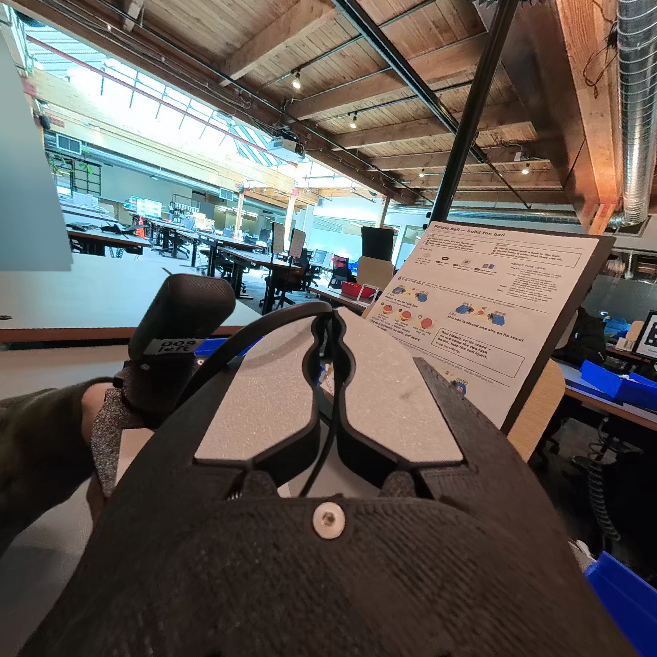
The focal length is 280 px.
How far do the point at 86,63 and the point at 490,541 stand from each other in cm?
680.9

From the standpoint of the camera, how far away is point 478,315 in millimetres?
453

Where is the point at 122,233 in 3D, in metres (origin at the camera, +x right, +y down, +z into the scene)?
(-2.131, -0.978, 2.849)

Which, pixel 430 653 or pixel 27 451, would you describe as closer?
pixel 430 653

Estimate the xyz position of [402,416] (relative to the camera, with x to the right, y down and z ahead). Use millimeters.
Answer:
(20, 24, 74)

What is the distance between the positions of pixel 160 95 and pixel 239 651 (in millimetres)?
7028

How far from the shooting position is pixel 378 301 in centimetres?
56.7

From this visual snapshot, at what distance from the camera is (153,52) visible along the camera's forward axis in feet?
12.196

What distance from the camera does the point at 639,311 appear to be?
4736mm

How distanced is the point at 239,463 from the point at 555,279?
531 millimetres

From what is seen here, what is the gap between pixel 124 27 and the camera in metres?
3.546

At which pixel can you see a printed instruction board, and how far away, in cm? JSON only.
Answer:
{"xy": [498, 302], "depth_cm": 44.9}

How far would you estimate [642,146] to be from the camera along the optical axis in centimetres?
269.2

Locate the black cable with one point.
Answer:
(248,327)

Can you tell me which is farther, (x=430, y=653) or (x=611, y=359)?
(x=611, y=359)

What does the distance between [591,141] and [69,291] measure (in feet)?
16.048

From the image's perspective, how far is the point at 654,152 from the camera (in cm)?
281.1

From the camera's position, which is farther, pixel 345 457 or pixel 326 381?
pixel 326 381

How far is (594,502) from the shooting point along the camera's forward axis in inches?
48.46
